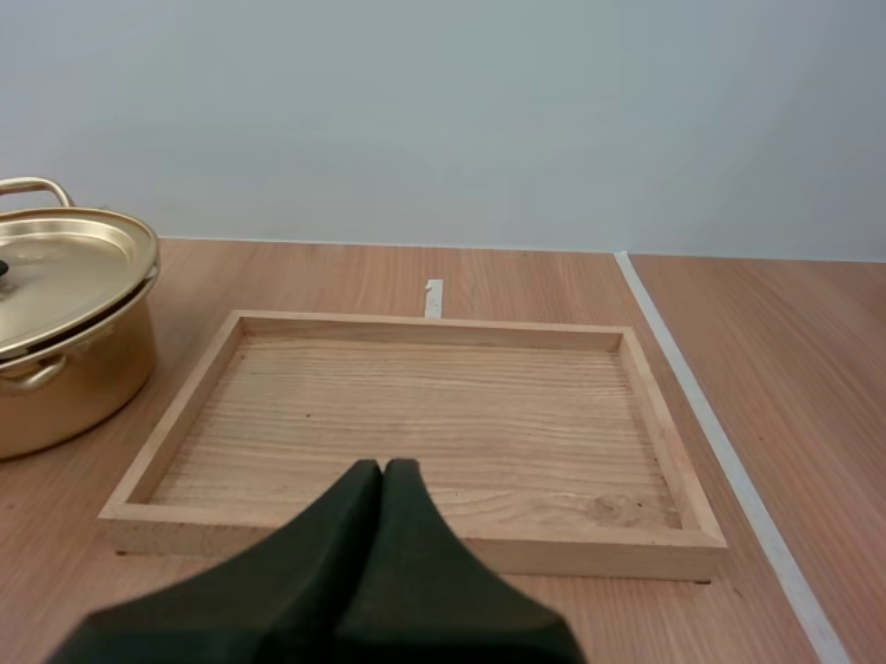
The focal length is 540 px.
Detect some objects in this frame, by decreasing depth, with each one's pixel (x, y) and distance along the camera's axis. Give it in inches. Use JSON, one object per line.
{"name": "wooden tray", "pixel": [558, 450], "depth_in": 11.1}
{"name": "gold metal pot", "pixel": [76, 335], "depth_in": 9.9}

